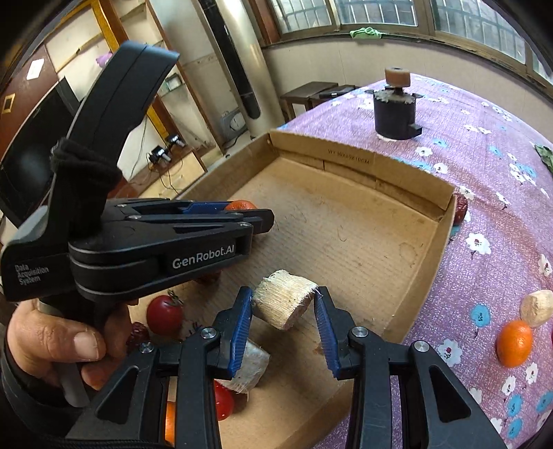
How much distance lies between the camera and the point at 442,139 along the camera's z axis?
0.202 meters

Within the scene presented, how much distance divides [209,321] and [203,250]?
9.1 cm

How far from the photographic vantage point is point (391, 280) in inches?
5.21

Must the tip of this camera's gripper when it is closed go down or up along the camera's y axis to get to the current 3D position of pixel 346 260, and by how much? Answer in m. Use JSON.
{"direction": "up", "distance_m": 0.020}

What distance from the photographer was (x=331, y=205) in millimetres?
182

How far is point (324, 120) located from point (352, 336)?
0.295 m

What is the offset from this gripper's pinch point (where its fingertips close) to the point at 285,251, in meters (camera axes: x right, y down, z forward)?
(0.001, -0.026, 0.037)

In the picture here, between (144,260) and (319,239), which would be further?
(319,239)

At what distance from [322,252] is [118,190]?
2.119 metres

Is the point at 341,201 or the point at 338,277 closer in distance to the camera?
the point at 338,277

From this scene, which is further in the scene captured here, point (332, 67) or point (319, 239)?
point (332, 67)

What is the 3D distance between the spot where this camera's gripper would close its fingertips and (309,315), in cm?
2.3

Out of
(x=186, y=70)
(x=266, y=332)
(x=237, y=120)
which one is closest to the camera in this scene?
(x=266, y=332)

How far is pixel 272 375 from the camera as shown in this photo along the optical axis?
0.116 m

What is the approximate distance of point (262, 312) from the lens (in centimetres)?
10.9

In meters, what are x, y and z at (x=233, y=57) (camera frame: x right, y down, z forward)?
(-0.377, -1.388, 1.168)

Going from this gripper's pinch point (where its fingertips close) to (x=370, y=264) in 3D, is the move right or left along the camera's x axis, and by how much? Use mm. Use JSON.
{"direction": "right", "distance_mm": 62}

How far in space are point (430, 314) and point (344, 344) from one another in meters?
0.086

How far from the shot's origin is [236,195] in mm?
223

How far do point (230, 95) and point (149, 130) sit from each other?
83.1 cm

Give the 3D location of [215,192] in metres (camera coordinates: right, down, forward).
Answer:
(-0.070, -0.047, 0.212)

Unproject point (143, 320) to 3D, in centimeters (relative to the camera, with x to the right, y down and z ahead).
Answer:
(-13.3, 7.9, 16.0)

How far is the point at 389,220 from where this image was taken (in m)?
0.158

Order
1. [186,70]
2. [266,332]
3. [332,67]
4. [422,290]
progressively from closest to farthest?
[422,290] < [266,332] < [332,67] < [186,70]

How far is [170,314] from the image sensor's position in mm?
134

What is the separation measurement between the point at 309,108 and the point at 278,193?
125.9 centimetres

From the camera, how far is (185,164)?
56.95 inches
